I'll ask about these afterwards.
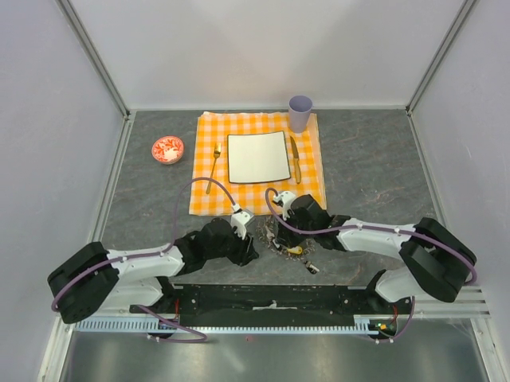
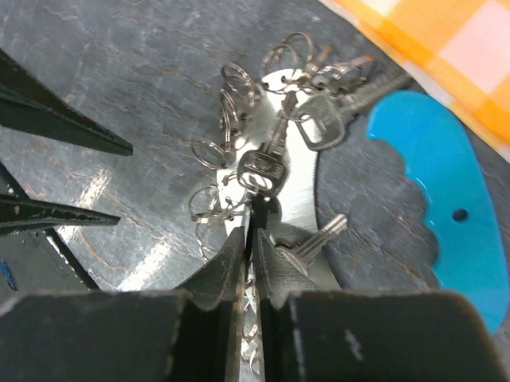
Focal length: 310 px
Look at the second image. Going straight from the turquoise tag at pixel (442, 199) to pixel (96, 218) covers 16.2 centimetres.
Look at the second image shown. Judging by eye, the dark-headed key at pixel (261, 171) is 15.8 centimetres from the camera.
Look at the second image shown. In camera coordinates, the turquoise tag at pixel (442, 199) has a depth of 13.4 centimetres.
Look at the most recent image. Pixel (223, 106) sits 16.7 centimetres from the camera.
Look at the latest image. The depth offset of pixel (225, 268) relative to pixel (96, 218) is -5.7 centimetres.
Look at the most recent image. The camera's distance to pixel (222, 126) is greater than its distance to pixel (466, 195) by 3.8 centimetres.
